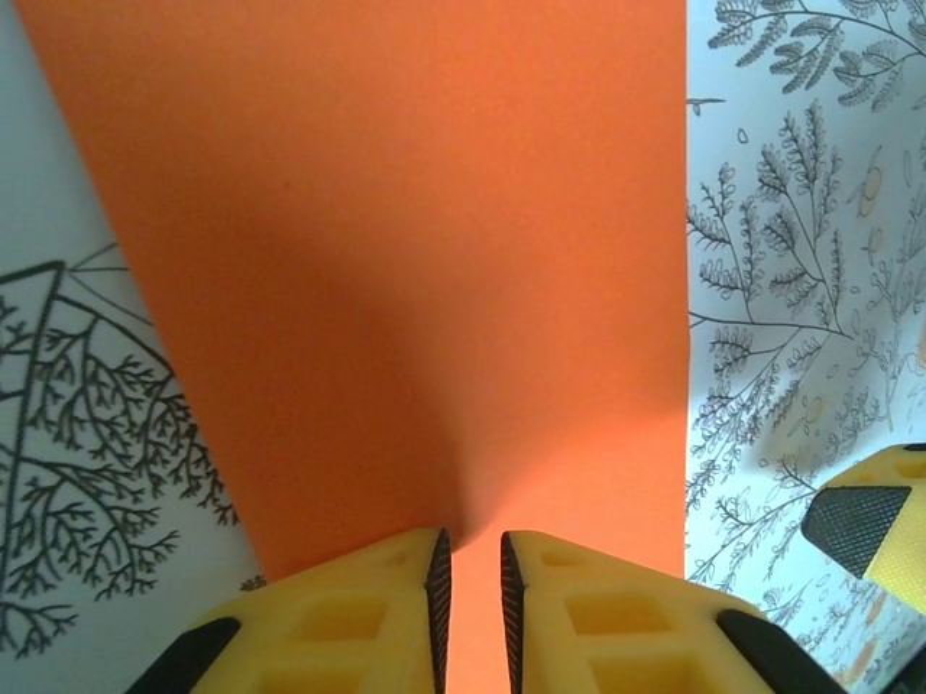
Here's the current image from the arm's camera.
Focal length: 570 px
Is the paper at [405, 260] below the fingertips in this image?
No
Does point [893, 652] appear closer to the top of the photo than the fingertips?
No
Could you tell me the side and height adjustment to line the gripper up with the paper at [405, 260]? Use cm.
Left: 1.1 centimeters, up: 4.8 centimeters
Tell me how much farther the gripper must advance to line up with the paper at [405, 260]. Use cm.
0.9 centimeters
